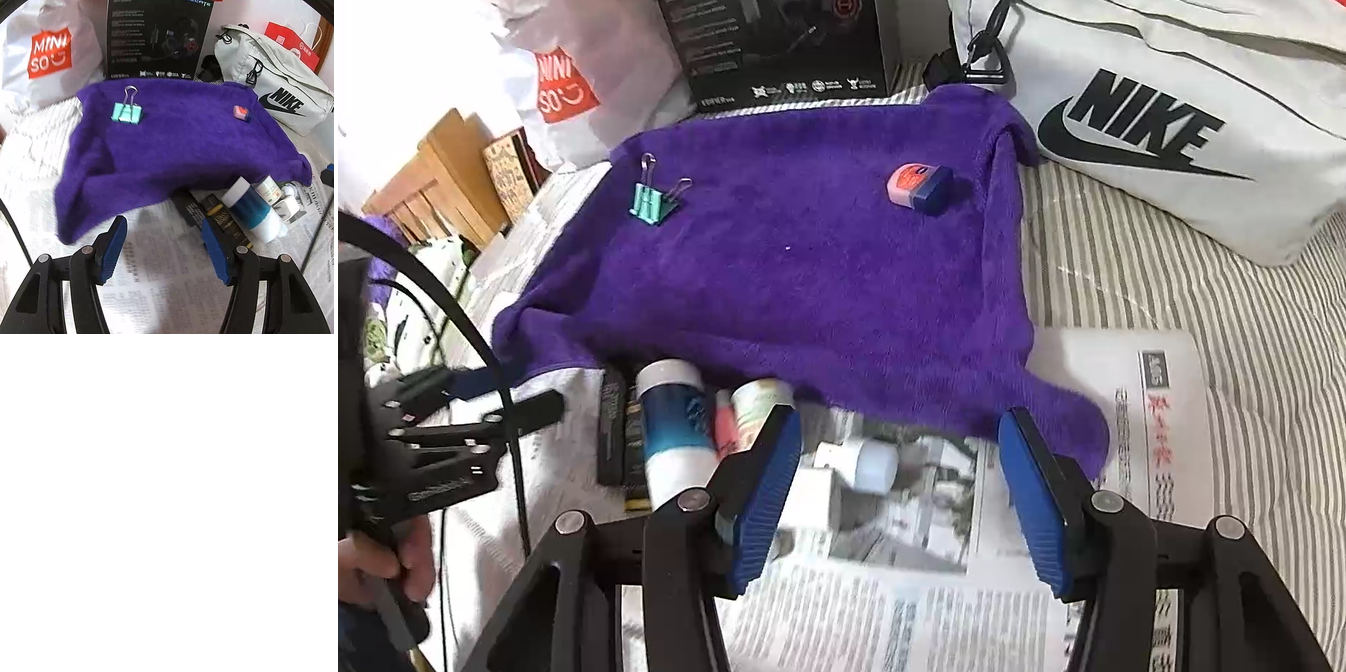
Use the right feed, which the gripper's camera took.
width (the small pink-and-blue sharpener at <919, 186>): 41 mm
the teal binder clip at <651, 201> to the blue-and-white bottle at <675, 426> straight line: 205 mm
